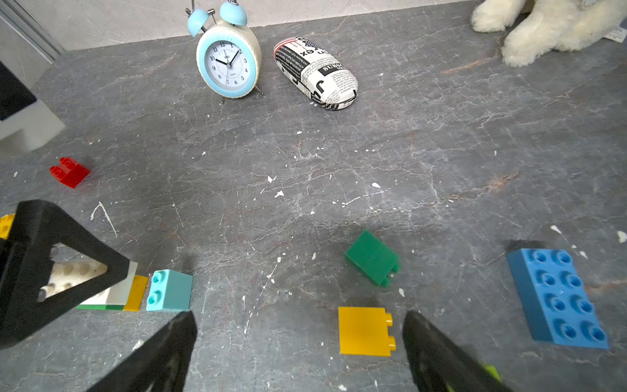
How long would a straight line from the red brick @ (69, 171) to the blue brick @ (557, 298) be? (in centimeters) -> It comes to 54.5 centimeters.
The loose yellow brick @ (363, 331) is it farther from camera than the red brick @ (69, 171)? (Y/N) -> N
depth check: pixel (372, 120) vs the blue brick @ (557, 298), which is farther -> Pixel (372, 120) is further.
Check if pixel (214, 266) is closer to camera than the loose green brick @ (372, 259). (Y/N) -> N
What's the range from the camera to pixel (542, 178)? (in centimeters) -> Somewhere near 22.2 centimeters.
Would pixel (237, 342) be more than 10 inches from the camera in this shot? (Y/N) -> N
